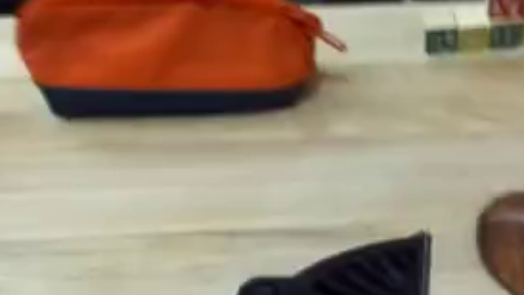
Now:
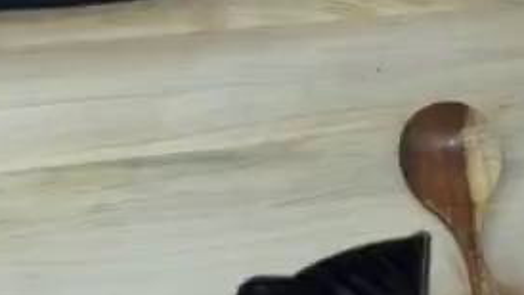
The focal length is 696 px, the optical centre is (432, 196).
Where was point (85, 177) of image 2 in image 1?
[189, 242]
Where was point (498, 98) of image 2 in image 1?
out of view
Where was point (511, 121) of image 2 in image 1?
out of view
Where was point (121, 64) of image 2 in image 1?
[237, 158]
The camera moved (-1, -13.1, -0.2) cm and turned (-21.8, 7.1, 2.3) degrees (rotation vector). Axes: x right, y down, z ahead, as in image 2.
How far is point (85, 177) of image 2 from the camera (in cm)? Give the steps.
Match in image 1: (189, 242)
Lens distortion: small
Without the rotation = (189, 242) rotated by (21.8, -7.1, -2.3) degrees = (68, -23)
Parallax in y = -23 − 177 = -200 px
Pixels from centre = -23 − 196 = -219 px
Depth = (focal length × move down − pixels from centre × move ahead) ÷ parallax = (696 × (-13.1) − (-219) × (-0.2)) ÷ (-200) = (-9117.6 − 43.8) ÷ (-200) = -9161.4 ÷ (-200) = 45.8 cm
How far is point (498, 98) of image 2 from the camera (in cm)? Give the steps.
Match in image 1: out of view, so can't triangulate
Depth ≈ 50.3 cm
